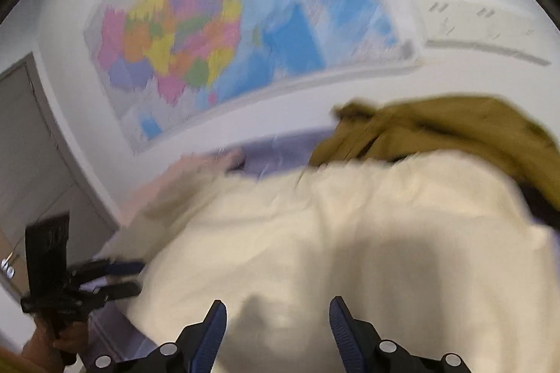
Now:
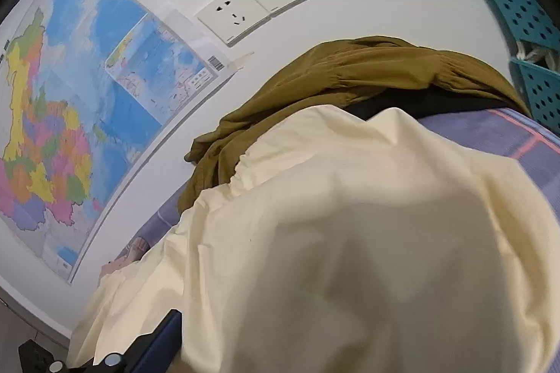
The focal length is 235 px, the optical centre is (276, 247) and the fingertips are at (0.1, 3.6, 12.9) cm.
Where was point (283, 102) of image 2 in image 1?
[464, 134]
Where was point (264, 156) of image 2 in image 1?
[439, 177]
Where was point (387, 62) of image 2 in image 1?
[553, 172]
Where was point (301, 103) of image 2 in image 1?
[480, 146]
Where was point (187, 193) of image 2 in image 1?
[331, 144]
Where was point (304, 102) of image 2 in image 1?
[482, 148]
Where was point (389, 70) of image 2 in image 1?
[551, 179]
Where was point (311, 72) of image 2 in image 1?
[512, 138]
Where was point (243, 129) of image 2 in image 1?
[412, 127]
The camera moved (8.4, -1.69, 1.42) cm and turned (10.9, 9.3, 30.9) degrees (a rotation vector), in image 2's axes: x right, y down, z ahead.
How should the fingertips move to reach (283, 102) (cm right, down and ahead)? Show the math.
Match in image 1: (464, 134)
Lens distortion: too large to triangulate
Depth by eye ≈ 20.4 cm
Right of the camera ≈ 0.7 cm
Down from the camera ≈ -14.6 cm
From the fingertips = (right, down, depth) − fingertips = (0.7, -14.6, 20.4) − (0.1, 3.6, 12.9) = (0.6, -18.2, 7.5) cm
Between the fingers? no
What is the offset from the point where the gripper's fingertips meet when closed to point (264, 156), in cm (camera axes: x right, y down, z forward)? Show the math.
Match in image 1: (439, 177)
Lens distortion: too large to triangulate
Depth by eye ≈ 18.1 cm
Right of the camera ≈ -1.0 cm
Down from the camera ≈ -7.4 cm
From the fingertips = (right, down, depth) − fingertips = (-1.0, -7.4, 18.1) − (0.1, 3.6, 12.9) = (-1.1, -11.0, 5.2) cm
Between the fingers? no
